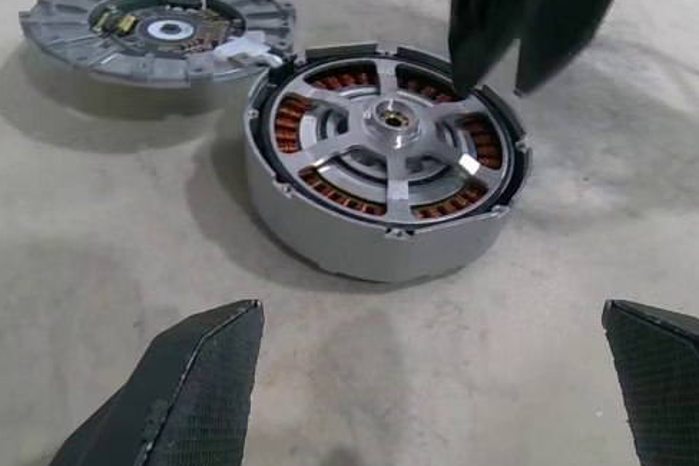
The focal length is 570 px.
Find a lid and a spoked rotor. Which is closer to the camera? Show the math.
Lid: pixel (158, 25), depth ≈ 20.5 cm
Spoked rotor: pixel (388, 142), depth ≈ 18.3 cm
Compare the depths: 18.3 < 20.5
Closer to the camera: spoked rotor
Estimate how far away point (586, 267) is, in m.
0.20
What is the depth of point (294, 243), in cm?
17.5
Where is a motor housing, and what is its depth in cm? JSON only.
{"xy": [383, 175], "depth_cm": 17.7}
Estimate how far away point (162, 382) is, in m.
0.07
